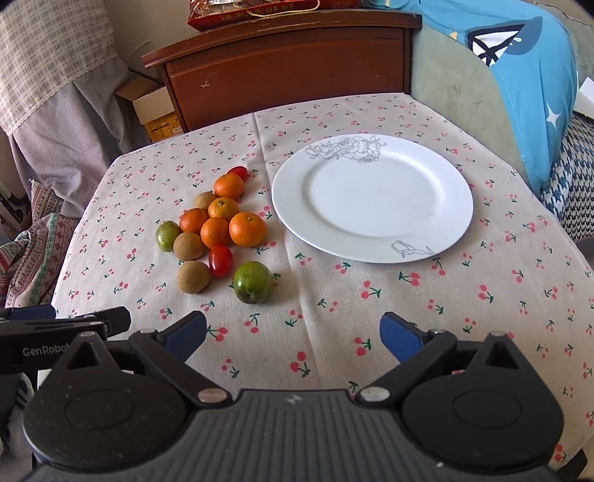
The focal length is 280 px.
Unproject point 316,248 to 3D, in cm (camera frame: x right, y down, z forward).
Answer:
(1.9, -0.1, 23.2)

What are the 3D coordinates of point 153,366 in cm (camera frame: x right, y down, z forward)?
(-3.9, 3.3, 6.5)

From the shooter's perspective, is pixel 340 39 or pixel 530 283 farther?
pixel 340 39

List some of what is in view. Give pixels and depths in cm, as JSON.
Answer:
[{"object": "cherry-print cloth desk", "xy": [334, 315], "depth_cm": 19.3}]

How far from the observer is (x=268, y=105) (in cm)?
44.8

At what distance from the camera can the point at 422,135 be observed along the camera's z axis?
1.096 feet

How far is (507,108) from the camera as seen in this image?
21.7 cm

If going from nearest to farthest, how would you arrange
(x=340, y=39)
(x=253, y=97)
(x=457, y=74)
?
(x=457, y=74) → (x=340, y=39) → (x=253, y=97)

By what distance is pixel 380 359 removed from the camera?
16.5 cm

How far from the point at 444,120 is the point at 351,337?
1.200 ft

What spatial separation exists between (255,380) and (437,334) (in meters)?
0.127

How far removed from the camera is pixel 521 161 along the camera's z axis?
233mm

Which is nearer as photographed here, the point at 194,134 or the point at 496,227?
the point at 496,227

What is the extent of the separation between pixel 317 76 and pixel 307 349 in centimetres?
44.2

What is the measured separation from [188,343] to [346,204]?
0.197m

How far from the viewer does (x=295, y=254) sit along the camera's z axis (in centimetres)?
23.1

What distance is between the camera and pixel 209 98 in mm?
428

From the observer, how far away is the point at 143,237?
280mm
